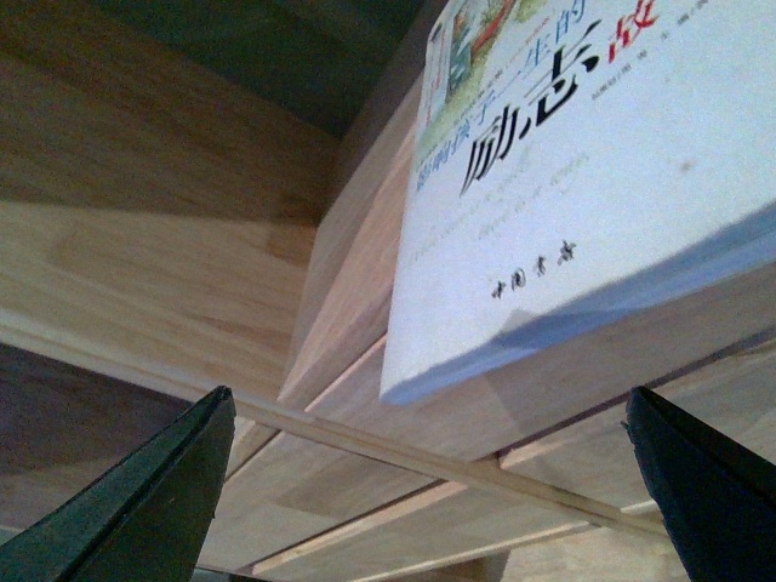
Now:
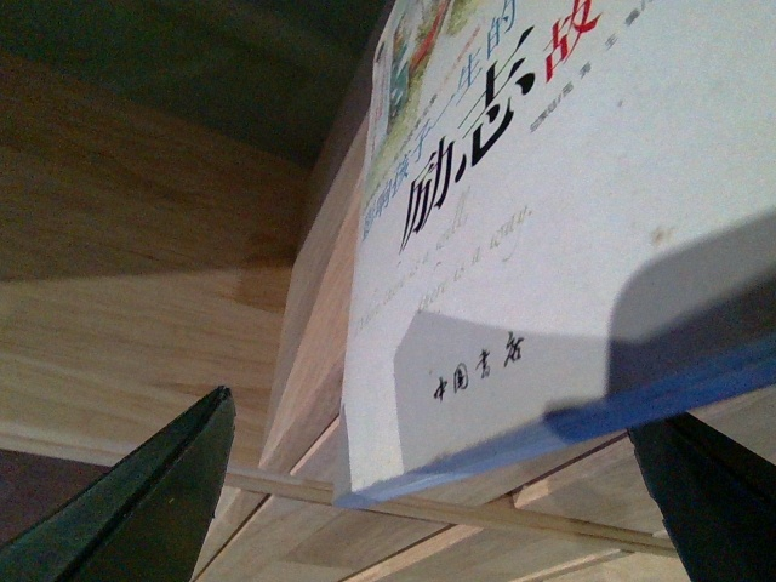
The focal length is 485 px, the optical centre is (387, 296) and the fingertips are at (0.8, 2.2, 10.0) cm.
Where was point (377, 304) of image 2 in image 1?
[434, 238]
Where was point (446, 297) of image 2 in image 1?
[507, 224]
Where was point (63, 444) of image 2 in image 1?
[107, 358]
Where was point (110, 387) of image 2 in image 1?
[150, 312]
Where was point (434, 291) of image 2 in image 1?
[495, 221]
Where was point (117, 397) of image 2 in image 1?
[155, 321]
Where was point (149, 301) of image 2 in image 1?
[187, 240]
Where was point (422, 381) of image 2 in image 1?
[481, 287]
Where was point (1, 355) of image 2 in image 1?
[57, 271]
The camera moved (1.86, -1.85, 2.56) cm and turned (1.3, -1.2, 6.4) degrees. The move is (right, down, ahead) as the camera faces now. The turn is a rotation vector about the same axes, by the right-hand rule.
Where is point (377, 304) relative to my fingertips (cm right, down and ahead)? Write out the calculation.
Match in image 1: (434, 238)
Lens distortion: small
Corrected for the turn = (434, 238) rotated by (-1.3, 1.2, -6.4) degrees = (438, 244)
Parallax in x = 438 − 377 = 61 px
Pixels from centre = 438 − 387 = 51 px
Depth = (focal length × move right − pixels from centre × move ahead) ÷ parallax = (485 × 1.86 − 51 × 2.56) ÷ 61 = (902.1 − 130.56) ÷ 61 = 771.54 ÷ 61 = 12.6 cm
Right of the camera = (x − centre x) × depth ÷ focal length = (377 − 387) × 12.6 ÷ 485 = -0.3 cm
Down from the camera = (y − centre y) × depth ÷ focal length = (304 − 296) × 12.6 ÷ 485 = 0.2 cm
Offset = (right, down, depth) − fingertips = (-0.3, 0.2, 12.6) − (0.8, 2.2, 10.0) = (-1.1, -2.0, 2.6) cm
Between the fingers? no
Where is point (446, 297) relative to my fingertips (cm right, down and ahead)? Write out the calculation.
Match in image 1: (507, 224)
Lens distortion: small
Corrected for the turn = (507, 224) rotated by (-1.3, 1.2, -6.4) degrees = (509, 221)
Parallax in y = 221 − 297 = -76 px
Pixels from centre = 221 − 296 = -75 px
Depth = (focal length × move down − pixels from centre × move ahead) ÷ parallax = (485 × (-1.85) − (-75) × 2.56) ÷ (-76) = (-897.25 − (-192)) ÷ (-76) = -705.25 ÷ (-76) = 9.3 cm
Right of the camera = (x − centre x) × depth ÷ focal length = (446 − 387) × 9.3 ÷ 485 = 1.1 cm
Down from the camera = (y − centre y) × depth ÷ focal length = (297 − 296) × 9.3 ÷ 485 = 0.0 cm
Offset = (right, down, depth) − fingertips = (1.1, 0.0, 9.3) − (0.8, 2.2, 10.0) = (0.3, -2.2, -0.7) cm
Between the fingers? no
